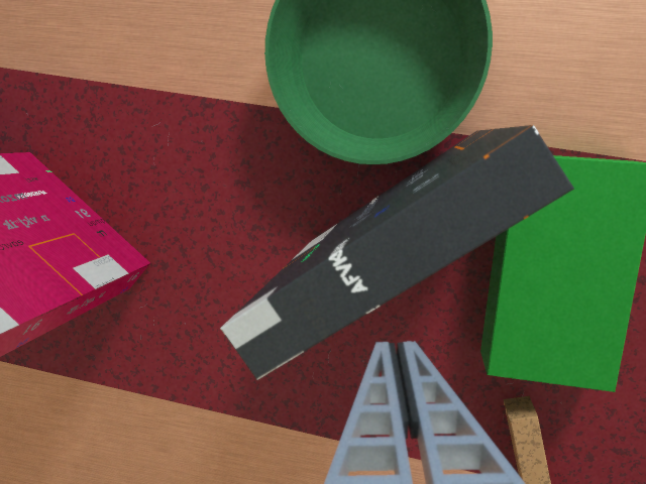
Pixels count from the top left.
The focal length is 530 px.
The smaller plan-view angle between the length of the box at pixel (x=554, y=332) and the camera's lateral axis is 86 degrees.
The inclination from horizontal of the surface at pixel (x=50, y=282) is 90 degrees.
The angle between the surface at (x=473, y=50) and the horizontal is 69 degrees.
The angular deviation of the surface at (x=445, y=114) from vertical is 21 degrees.
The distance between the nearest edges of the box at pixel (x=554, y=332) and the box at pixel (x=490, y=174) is 0.6 centimeters.
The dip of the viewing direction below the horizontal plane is 75 degrees.
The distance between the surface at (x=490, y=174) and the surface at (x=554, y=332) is 20.4 centimeters.
